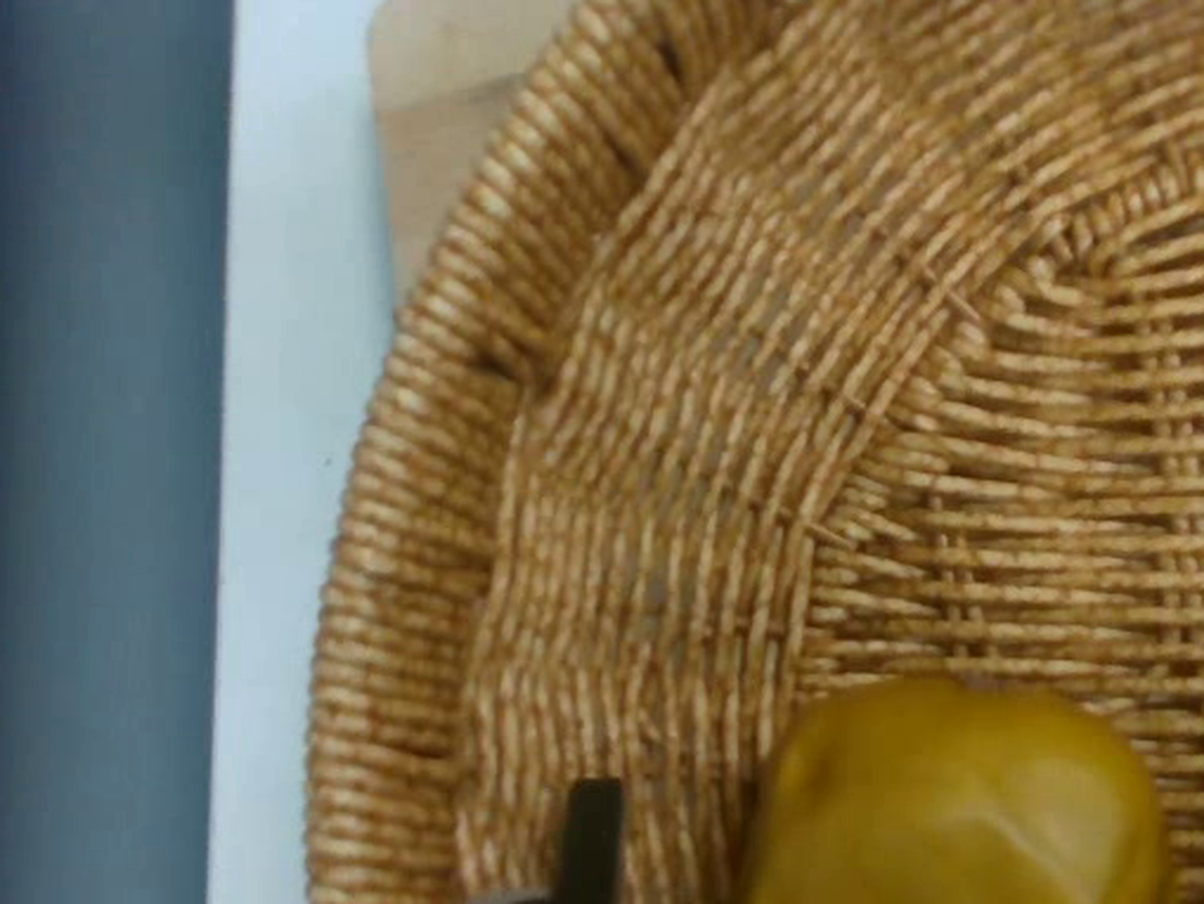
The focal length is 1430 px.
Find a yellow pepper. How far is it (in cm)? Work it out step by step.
Pixel: (961, 879)
Opposite edges: (746, 866), (1169, 866)
Apparent span = 1169 − 746 = 423 px
True span ≈ 4.8 cm
Depth = focal length × true span / apparent span = 1430 × 4.8 / 423 = 16.2 cm
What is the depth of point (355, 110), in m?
0.251
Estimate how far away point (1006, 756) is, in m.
0.163
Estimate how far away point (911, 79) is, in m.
0.190
